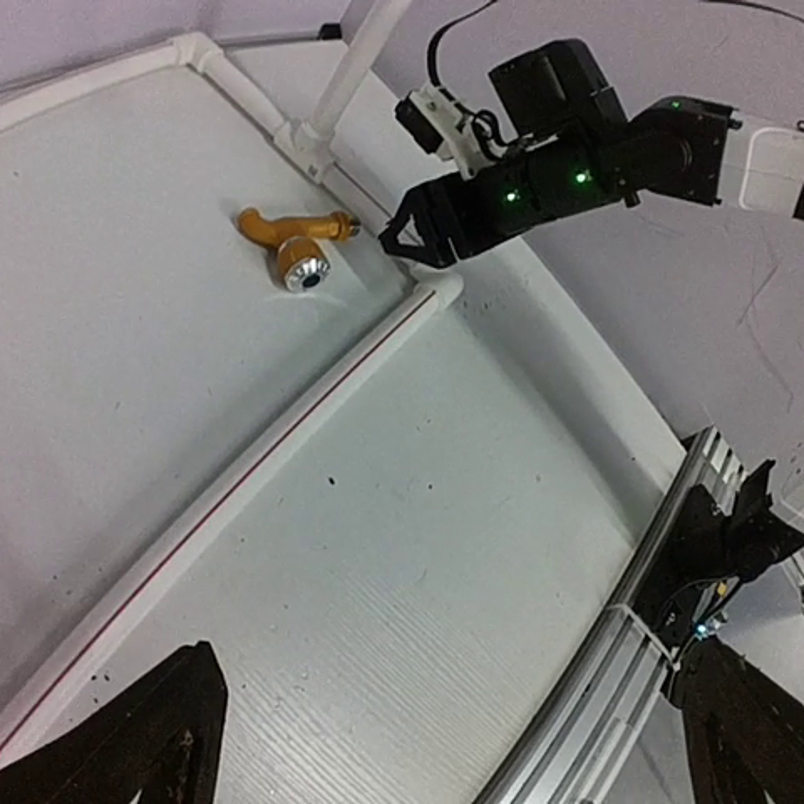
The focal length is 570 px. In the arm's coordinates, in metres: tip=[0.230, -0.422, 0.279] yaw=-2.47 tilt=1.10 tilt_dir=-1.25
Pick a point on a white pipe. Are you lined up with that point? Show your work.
White pipe: at (22, 727)
Where the gripper would land if lowered vertically: (198, 676)
Error right in the picture ≈ -0.105 m
Error up in the picture ≈ -0.055 m
Picture right, in the arm's axes = (cos(yaw), sin(yaw)) = (cos(-2.47), sin(-2.47)) = (-0.783, -0.622)
Picture up, in the arm's axes = (-sin(yaw), cos(yaw)) = (0.622, -0.783)
Move = error right · picture right + error up · picture up = -0.105 · (-0.783, -0.622) + (-0.055) · (0.622, -0.783) = (0.048, 0.108) m
Goal = tip + move = (0.230, -0.422) + (0.048, 0.108) = (0.278, -0.314) m
Distance to move = √(0.048² + 0.108²) = 0.118 m
Lined up (within 0.02 m)? 0.118 ≥ 0.02, so no
